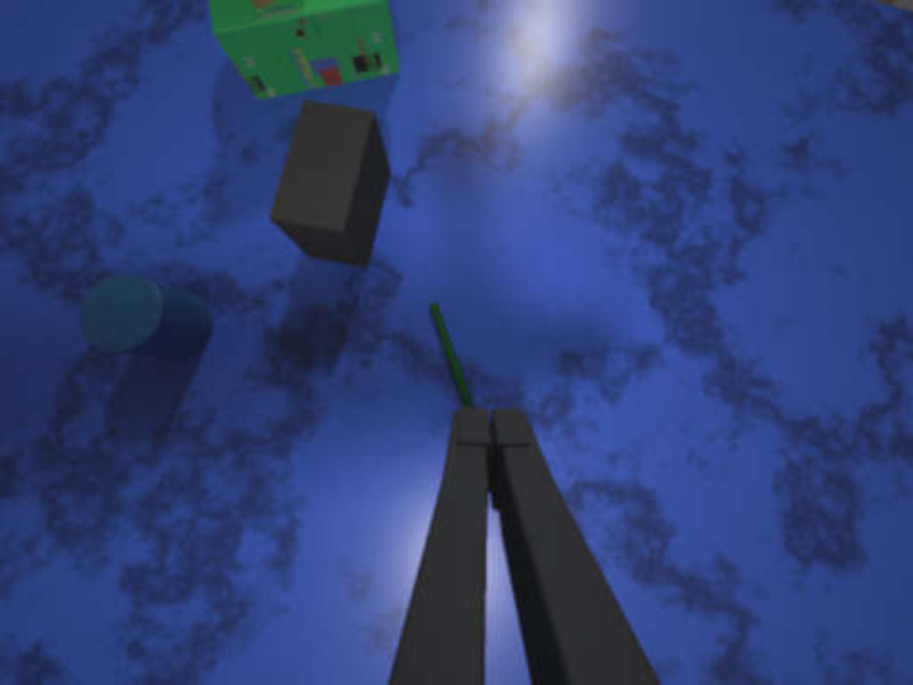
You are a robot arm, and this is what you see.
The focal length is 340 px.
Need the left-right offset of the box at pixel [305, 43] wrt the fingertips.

10.4cm left

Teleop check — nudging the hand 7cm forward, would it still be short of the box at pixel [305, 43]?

yes

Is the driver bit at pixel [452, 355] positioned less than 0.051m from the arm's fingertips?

no

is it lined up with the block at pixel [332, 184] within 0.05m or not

no

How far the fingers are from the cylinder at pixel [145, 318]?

18.1cm

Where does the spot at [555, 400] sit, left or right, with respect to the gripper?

right

